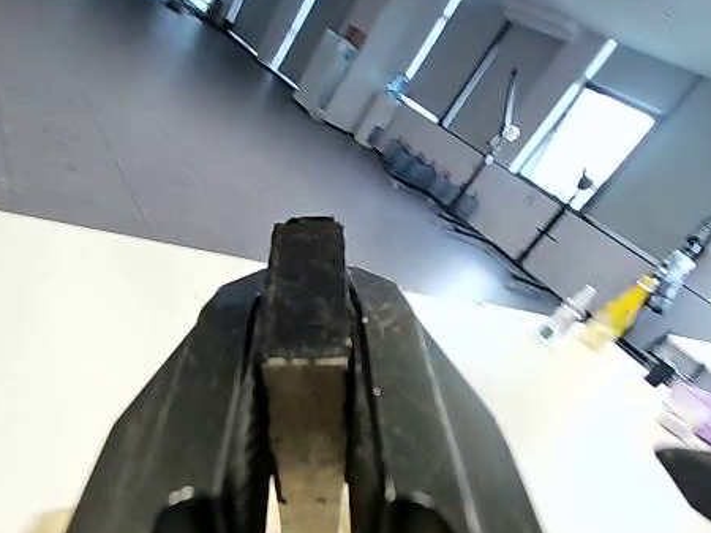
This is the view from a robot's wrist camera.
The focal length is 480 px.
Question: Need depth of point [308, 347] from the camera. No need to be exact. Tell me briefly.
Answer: Point [308, 347] sits about 63 mm away.

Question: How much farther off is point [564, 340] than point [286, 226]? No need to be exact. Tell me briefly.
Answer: My estimate is 1049 mm.

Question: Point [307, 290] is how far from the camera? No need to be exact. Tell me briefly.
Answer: It's 72 mm away.

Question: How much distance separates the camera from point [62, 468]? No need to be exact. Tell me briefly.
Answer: Point [62, 468] sits about 247 mm away.

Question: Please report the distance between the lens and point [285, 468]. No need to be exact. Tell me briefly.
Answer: Looks like 72 mm.

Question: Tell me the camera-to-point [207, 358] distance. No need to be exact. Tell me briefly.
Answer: 64 mm or so.

